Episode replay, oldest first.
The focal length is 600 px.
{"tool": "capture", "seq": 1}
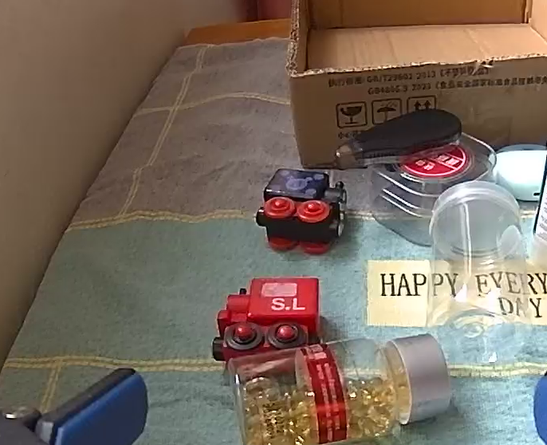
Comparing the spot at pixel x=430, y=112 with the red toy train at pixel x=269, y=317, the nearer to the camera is the red toy train at pixel x=269, y=317.
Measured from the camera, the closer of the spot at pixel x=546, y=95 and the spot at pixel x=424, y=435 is the spot at pixel x=424, y=435.
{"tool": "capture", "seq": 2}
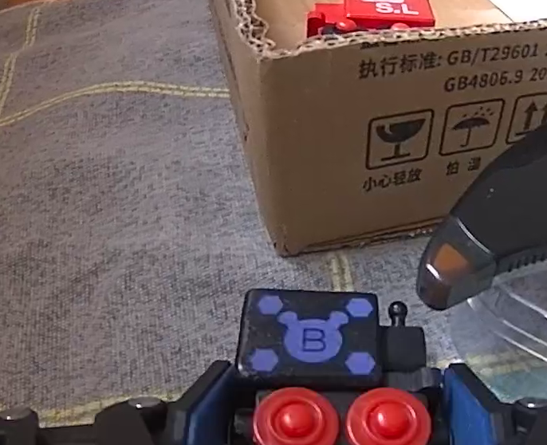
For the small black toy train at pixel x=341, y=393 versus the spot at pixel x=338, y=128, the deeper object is the spot at pixel x=338, y=128.
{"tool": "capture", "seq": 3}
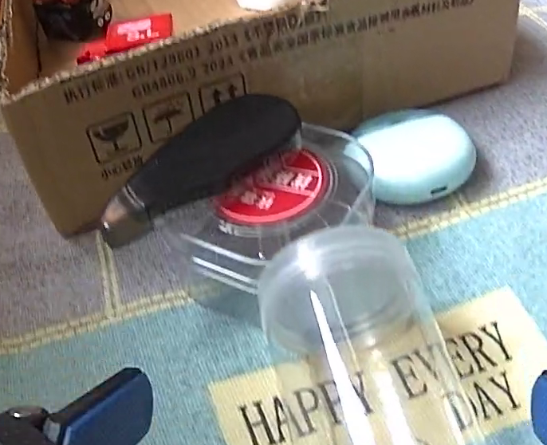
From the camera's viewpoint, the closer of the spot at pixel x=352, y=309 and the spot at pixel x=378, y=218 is the spot at pixel x=352, y=309.
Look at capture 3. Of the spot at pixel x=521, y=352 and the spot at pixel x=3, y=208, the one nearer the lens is the spot at pixel x=521, y=352.
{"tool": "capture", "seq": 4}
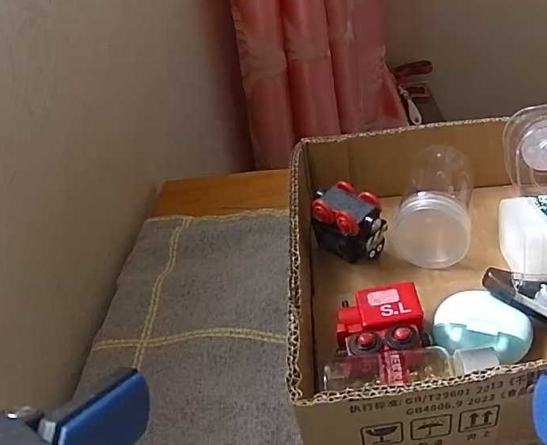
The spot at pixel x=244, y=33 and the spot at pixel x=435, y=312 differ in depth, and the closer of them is the spot at pixel x=435, y=312.
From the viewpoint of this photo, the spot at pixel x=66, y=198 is 41.9 cm away.
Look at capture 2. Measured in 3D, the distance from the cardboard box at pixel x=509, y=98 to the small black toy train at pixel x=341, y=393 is 10.2 cm.
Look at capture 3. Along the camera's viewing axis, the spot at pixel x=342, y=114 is 28.0 cm out.
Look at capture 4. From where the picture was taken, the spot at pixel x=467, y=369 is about 28.1 cm away.
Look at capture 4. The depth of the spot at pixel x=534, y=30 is 133.8 cm.
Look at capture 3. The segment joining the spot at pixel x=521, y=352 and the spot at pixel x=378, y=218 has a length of 8.6 cm.
